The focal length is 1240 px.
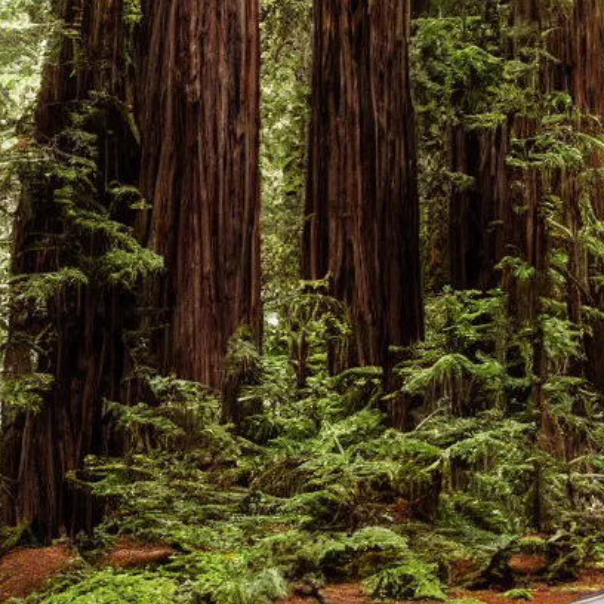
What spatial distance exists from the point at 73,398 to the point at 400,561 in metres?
3.68

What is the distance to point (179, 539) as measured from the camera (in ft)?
37.6

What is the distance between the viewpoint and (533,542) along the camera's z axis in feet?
43.3

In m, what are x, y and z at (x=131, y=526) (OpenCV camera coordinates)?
(-1.59, 2.09, 11.83)

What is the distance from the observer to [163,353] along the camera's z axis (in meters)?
13.2

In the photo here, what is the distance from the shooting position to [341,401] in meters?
14.0

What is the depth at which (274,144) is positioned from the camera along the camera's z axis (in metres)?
21.6

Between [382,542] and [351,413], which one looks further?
[351,413]

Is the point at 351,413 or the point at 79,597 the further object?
the point at 351,413

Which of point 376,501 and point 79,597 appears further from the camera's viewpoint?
point 376,501

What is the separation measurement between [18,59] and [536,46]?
6557mm

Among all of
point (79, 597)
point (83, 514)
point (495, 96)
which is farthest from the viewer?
point (495, 96)

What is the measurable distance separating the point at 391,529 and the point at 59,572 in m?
3.62

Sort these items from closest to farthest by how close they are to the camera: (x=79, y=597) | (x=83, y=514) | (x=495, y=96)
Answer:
(x=79, y=597)
(x=83, y=514)
(x=495, y=96)

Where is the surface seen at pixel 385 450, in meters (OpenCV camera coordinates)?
(0.87, 1.55, 12.92)

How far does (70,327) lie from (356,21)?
6599 mm

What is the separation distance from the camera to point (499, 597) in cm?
1226

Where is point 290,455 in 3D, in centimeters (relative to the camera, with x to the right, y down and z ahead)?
(-11, 157, 1285)

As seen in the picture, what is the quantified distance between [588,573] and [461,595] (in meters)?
2.26

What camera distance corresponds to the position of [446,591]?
40.4ft

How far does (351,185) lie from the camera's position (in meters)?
16.6

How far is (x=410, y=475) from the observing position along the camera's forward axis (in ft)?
42.3

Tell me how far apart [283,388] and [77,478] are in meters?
2.47
